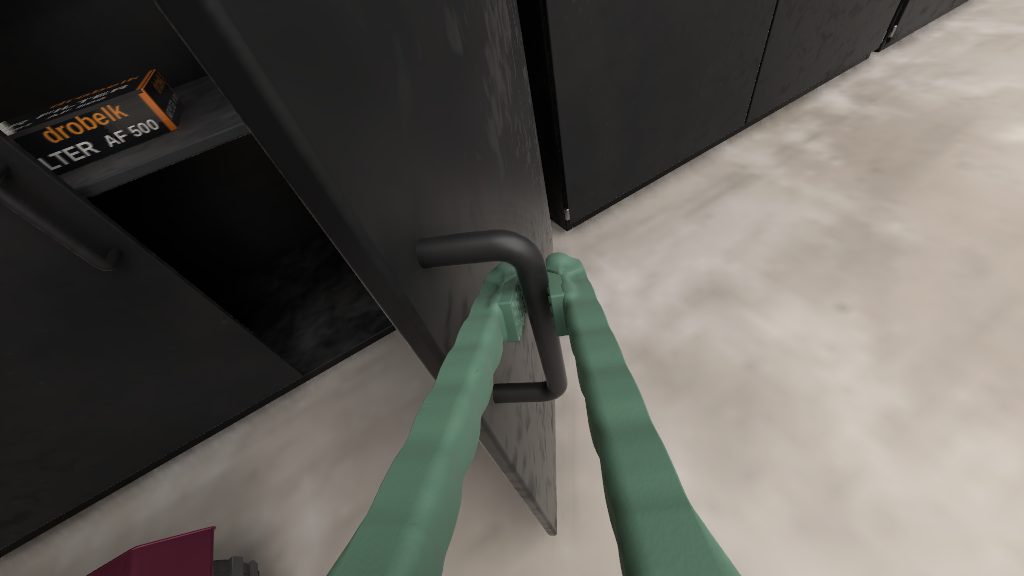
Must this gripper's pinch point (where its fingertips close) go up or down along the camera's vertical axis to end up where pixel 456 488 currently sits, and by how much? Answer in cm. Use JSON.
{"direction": "down", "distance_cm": 4.5}

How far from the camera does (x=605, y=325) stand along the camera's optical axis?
0.370ft

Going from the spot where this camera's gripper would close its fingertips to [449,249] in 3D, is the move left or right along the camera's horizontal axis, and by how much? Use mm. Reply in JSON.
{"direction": "left", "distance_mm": 34}

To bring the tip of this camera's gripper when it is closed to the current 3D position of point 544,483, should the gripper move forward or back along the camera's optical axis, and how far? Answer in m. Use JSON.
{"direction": "forward", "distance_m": 0.225}

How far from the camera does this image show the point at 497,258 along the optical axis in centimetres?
13.3

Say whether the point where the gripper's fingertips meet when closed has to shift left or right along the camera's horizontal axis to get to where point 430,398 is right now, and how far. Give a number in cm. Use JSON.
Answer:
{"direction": "left", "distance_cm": 3.2}

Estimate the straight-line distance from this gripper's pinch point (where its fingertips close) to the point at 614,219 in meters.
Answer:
0.781

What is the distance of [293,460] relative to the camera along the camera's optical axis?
642 millimetres

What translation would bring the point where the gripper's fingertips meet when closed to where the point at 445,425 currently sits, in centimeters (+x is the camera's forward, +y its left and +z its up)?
(-8.8, 2.7, -3.4)

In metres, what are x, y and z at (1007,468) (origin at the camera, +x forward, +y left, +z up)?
(0.446, -0.605, -0.220)

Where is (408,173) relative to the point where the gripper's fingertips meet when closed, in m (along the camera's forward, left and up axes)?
(-0.038, 0.050, 0.040)

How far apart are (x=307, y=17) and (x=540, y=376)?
15.77 inches

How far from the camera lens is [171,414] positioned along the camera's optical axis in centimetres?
62.6

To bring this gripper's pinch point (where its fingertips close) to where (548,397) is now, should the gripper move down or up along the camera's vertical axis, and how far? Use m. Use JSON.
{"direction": "down", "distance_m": 0.067}

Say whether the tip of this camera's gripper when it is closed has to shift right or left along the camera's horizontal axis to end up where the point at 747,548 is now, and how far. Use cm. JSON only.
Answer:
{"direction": "right", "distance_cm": 27.5}

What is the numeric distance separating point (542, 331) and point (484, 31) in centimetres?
26.0

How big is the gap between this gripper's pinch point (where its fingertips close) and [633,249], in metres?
0.700

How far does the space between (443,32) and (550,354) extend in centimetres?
17.4

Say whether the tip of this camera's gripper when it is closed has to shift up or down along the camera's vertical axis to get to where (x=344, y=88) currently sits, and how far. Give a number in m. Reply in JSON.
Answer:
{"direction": "up", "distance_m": 0.053}

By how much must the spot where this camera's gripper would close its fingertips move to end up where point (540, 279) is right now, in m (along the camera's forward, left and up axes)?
(-0.032, 0.000, 0.001)
